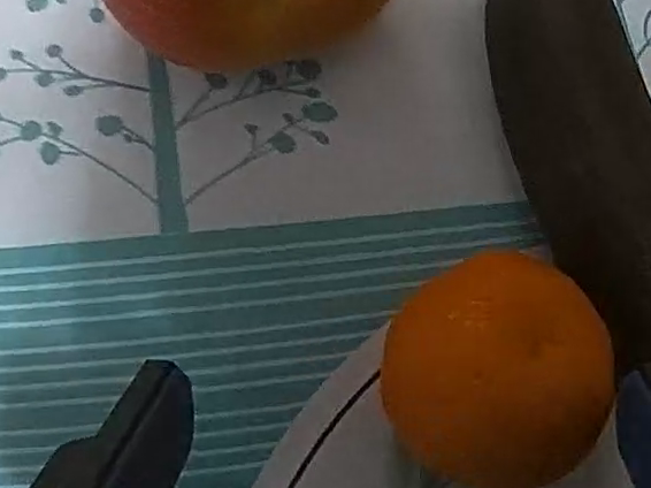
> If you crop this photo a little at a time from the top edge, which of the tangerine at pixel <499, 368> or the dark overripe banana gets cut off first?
the dark overripe banana
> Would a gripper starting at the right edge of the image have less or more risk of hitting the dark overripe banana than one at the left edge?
more
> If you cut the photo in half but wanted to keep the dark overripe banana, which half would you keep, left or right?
right
